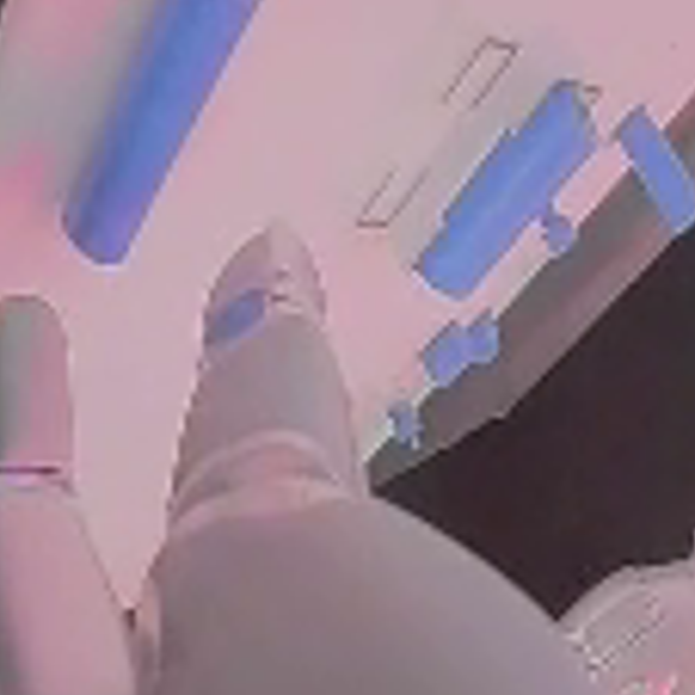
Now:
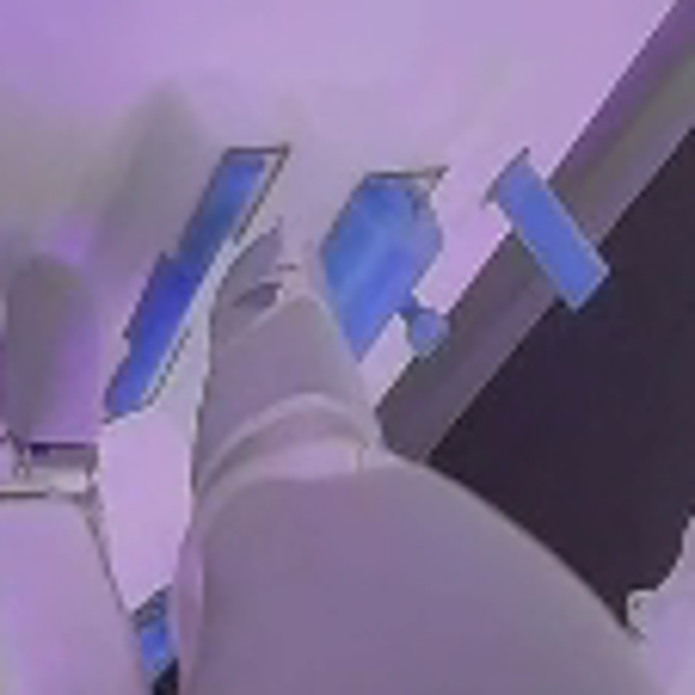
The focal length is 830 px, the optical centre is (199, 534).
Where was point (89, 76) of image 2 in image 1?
out of view
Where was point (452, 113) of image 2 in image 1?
[600, 51]
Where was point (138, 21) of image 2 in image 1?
out of view
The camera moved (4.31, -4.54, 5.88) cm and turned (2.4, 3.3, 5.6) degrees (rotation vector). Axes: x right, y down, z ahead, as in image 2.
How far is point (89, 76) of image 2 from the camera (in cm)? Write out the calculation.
Same point in image 1: out of view, so can't triangulate
Estimated depth ≈ 10.5 cm
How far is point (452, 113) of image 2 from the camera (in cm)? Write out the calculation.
Same point in image 1: (600, 51)
Lens distortion: too large to triangulate
Estimated depth ≈ 19.8 cm
